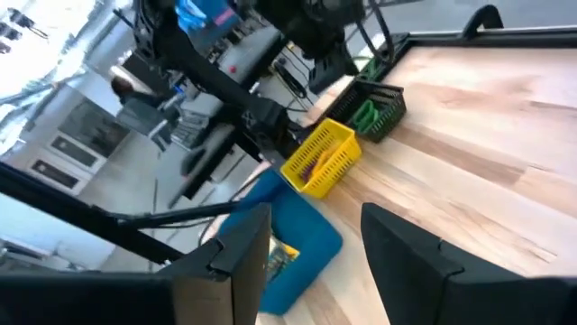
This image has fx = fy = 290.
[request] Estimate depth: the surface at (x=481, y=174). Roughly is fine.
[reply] 0.39 m
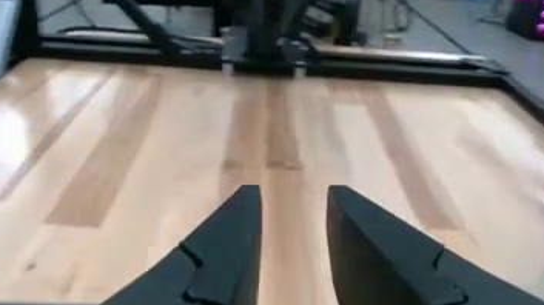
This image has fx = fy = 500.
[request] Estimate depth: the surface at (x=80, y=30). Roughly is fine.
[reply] 0.85 m
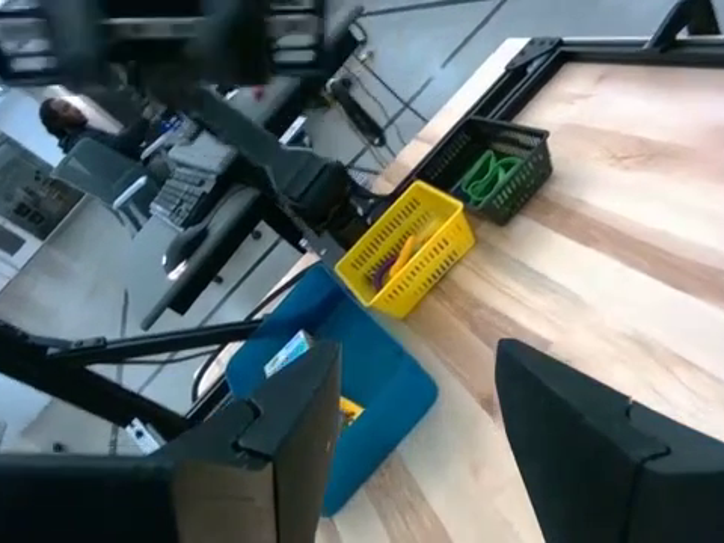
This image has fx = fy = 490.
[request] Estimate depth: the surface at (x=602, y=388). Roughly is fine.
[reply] 0.08 m
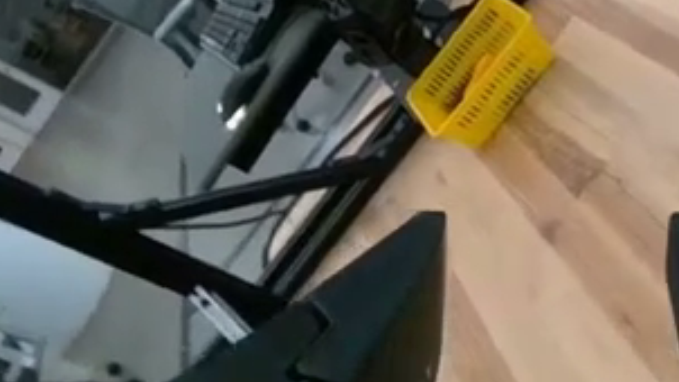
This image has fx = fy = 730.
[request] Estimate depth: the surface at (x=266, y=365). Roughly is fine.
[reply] 0.07 m
